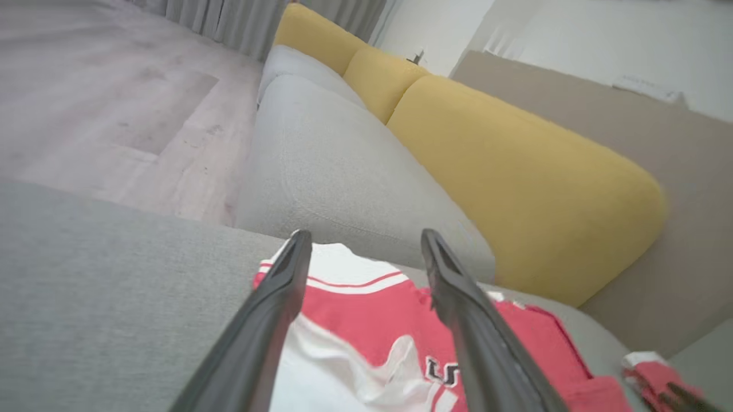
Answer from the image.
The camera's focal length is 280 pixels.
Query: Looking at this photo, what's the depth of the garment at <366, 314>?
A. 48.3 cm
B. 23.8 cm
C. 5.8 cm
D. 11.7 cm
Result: B
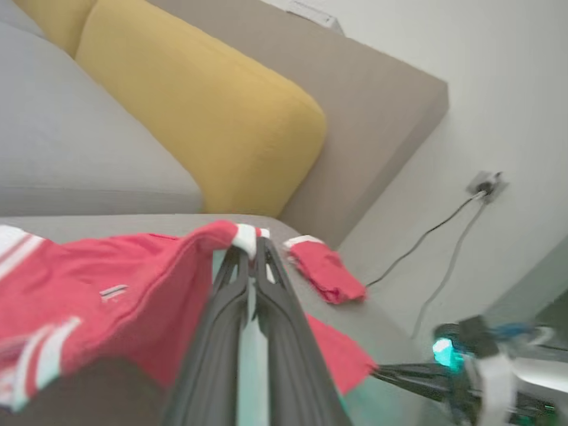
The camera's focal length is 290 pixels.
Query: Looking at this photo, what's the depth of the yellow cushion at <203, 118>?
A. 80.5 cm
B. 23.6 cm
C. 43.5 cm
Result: A
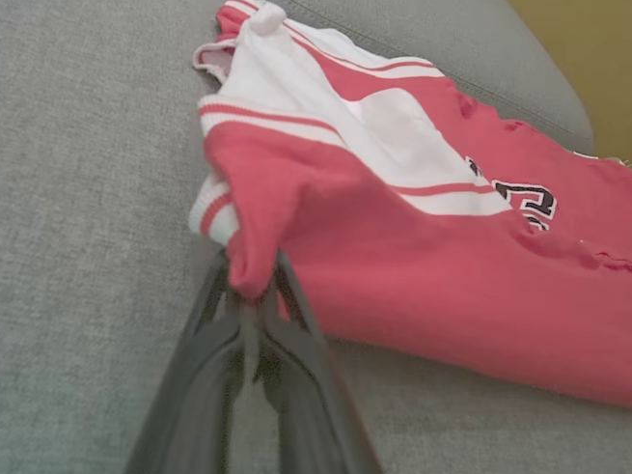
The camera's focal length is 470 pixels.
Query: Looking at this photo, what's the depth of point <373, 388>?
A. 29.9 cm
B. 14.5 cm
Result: B
